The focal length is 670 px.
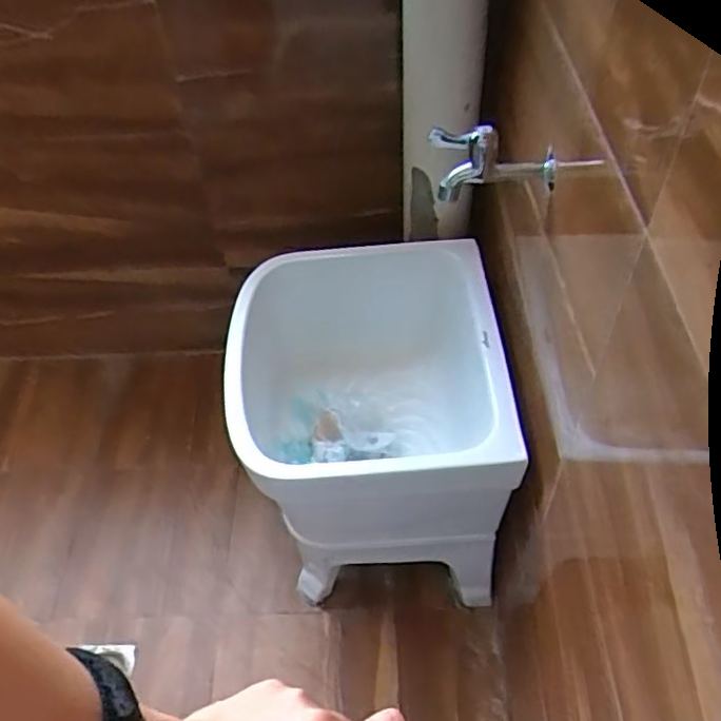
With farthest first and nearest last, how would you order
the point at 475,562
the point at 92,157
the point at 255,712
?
the point at 92,157 > the point at 475,562 > the point at 255,712

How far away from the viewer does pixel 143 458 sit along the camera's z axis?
4.530ft

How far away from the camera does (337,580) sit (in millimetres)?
1213

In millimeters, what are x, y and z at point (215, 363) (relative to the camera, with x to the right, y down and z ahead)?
(-331, 6, 1527)

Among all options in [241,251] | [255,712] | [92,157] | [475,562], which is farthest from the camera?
[241,251]

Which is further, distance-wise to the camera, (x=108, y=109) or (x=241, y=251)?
(x=241, y=251)

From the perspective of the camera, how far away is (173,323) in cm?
149.8

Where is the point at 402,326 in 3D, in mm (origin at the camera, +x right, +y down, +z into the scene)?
(70, -58, 1127)

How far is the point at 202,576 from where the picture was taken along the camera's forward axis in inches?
48.63

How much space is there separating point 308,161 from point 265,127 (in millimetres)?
113

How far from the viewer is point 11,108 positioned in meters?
1.097

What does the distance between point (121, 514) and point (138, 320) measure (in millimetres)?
430

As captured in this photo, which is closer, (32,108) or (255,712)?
(255,712)

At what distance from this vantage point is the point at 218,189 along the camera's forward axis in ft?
4.099

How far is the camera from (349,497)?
841 mm

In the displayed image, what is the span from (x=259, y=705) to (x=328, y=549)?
0.712 m

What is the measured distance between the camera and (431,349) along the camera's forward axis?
1.130m

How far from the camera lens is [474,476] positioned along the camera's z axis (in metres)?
0.813

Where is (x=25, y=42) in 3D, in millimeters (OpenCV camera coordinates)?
(-500, -475, 999)

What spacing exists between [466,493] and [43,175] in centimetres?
93.8

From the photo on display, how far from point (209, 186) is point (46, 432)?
2.110 feet

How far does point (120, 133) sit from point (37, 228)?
29.3 cm

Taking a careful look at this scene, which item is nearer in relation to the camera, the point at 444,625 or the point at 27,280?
the point at 444,625
